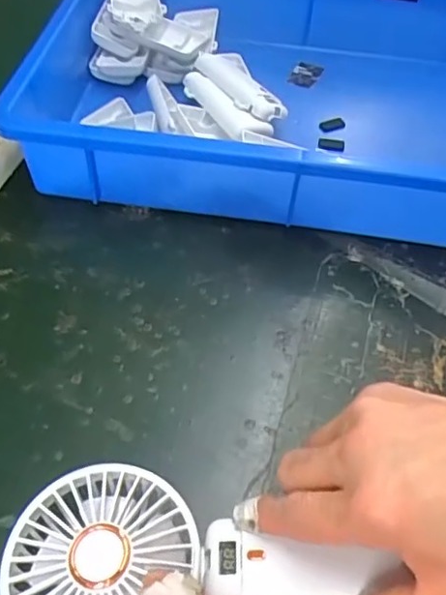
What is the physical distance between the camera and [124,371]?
370 millimetres

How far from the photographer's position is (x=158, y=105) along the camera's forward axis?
1.464 ft

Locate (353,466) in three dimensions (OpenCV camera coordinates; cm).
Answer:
(5.0, 6.4, 22.6)

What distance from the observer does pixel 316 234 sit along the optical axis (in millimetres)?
447

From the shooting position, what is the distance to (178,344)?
382mm

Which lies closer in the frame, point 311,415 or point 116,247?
point 311,415

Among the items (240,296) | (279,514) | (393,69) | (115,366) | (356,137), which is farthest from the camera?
(393,69)

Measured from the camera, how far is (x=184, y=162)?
15.63 inches

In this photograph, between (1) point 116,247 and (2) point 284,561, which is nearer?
(2) point 284,561

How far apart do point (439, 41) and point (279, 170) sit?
12.29 inches

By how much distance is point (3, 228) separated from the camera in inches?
17.42

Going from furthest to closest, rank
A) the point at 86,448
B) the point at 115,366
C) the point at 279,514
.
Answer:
the point at 115,366 > the point at 86,448 > the point at 279,514

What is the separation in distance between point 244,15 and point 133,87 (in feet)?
0.484

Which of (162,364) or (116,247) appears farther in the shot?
(116,247)

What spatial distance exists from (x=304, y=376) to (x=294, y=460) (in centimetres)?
11.4

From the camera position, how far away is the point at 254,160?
1.259ft

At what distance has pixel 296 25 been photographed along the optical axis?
588 millimetres

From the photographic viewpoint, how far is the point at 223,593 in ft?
0.842

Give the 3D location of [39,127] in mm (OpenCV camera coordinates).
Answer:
(-125, -116, 392)

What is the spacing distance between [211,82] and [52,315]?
0.816 feet

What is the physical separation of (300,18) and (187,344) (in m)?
0.384

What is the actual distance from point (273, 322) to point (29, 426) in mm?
168

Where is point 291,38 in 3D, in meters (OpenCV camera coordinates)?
(0.071, -0.270, 0.601)
